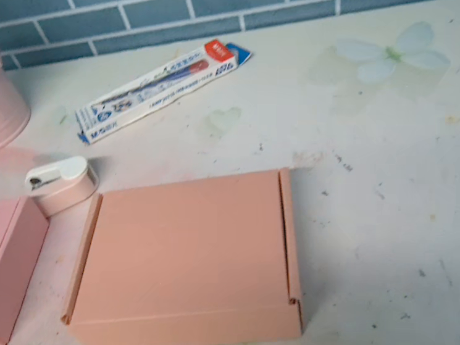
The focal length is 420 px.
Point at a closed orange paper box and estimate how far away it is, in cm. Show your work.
Position in the image: (186, 260)
Edge pixels: (75, 274), (297, 252)
Span in pixels = sqrt((297 - 75)^2 + (274 - 252)^2) = 223 px
Actual span ≈ 15.6 cm
Depth = focal length * actual span / span in pixels = 420 * 15.6 / 223 = 29.4 cm
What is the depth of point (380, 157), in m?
0.363
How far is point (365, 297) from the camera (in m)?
0.287
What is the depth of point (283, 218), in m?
0.295
